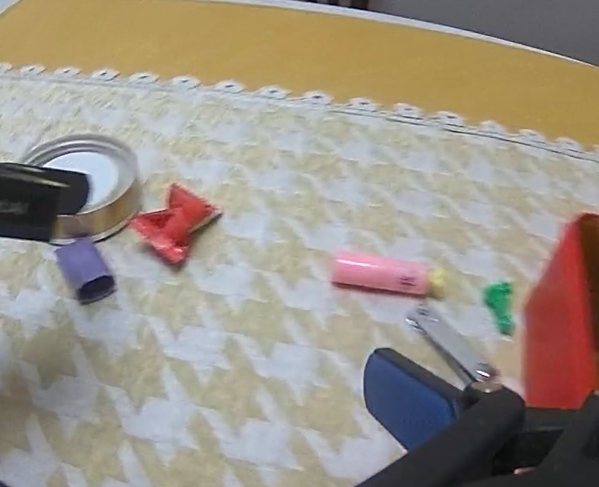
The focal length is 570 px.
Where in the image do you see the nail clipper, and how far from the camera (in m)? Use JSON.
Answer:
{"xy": [451, 342], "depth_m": 0.280}

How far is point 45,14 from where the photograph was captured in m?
0.518

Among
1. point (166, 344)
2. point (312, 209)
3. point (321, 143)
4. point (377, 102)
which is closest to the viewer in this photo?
point (166, 344)

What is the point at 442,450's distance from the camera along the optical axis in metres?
0.075

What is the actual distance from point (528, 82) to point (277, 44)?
0.239 meters

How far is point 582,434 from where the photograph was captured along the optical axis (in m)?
0.076

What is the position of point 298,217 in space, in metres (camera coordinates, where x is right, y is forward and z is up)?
(-0.001, 0.337, 0.015)

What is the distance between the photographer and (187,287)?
11.44 inches

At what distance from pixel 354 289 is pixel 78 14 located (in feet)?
1.384

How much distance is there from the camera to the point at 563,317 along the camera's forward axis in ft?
0.781

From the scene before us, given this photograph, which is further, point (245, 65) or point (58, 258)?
point (245, 65)

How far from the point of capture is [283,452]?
23.3 centimetres

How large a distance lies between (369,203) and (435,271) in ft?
0.236

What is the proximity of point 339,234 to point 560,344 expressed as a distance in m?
0.145

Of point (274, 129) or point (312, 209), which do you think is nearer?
point (312, 209)

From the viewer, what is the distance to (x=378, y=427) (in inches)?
9.69

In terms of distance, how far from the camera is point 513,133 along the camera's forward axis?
0.423m

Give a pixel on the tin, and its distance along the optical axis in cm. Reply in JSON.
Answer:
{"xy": [565, 333], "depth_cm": 22.9}

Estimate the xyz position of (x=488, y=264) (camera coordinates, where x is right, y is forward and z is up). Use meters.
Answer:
(0.113, 0.324, -0.013)
